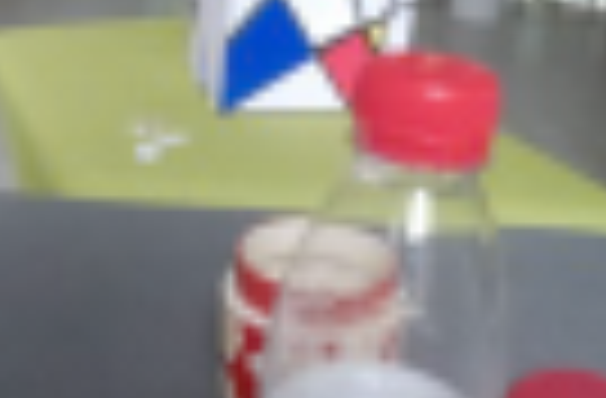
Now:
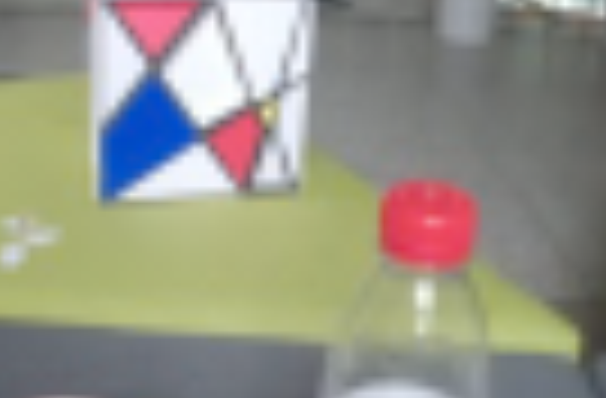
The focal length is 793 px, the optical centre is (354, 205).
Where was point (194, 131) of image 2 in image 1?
[310, 48]
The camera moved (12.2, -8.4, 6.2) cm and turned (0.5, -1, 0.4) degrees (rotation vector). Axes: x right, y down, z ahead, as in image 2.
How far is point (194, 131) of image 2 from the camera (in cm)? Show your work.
Same point in image 1: (310, 48)
Lens distortion: small
Without the rotation = (310, 48) rotated by (-0.5, 1, -0.4) degrees = (323, 56)
Shift in x = 323 - 194 = 129 px
Pixels from centre = 323 - 354 = -31 px
Depth = (focal length * move right - pixels from centre * move ahead) / shift = (793 * 12.2 - (-31) * 6.2) / 129 = (9674.6 - (-192.2)) / 129 = 9866.8 / 129 = 76.5 cm
